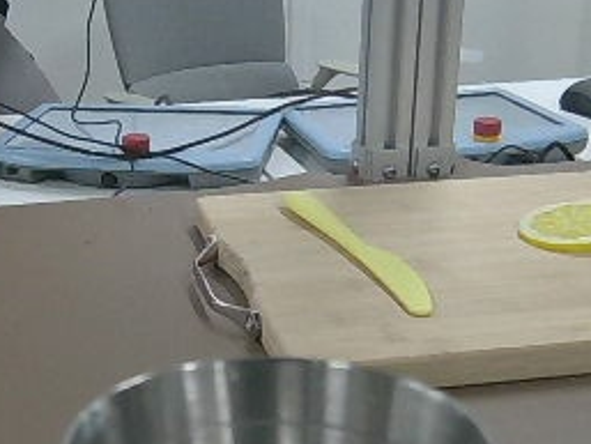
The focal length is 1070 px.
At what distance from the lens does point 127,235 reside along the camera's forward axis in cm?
65.0

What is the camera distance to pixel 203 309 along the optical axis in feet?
1.803

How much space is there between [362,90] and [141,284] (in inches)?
9.29

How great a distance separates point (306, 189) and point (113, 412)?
0.526 m

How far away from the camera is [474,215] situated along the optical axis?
0.644 m

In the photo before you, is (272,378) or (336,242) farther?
(336,242)

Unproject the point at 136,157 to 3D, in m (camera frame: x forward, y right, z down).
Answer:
(1.058, -0.158, -0.064)

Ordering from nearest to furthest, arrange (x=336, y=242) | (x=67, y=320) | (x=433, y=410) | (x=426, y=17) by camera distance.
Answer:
1. (x=433, y=410)
2. (x=67, y=320)
3. (x=336, y=242)
4. (x=426, y=17)

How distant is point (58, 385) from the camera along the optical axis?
1.536 ft

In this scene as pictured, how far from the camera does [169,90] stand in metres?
2.151

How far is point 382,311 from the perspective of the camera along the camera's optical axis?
0.508 m

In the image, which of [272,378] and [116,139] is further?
[116,139]

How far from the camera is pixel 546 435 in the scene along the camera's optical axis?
0.442 m

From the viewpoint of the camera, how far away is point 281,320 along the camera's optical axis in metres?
0.496

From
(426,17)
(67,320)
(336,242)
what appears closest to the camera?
(67,320)

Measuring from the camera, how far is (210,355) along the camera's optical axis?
0.502 m

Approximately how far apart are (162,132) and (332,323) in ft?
2.275

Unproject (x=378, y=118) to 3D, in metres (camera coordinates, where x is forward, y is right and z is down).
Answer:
(0.727, 0.055, -0.069)

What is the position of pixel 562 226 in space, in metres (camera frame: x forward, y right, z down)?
(0.610, 0.147, 0.003)

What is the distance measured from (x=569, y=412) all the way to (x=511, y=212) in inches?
8.21

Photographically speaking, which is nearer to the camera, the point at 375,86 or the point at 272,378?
the point at 272,378

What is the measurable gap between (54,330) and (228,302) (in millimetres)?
91

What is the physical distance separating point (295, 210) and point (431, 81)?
15.9 cm
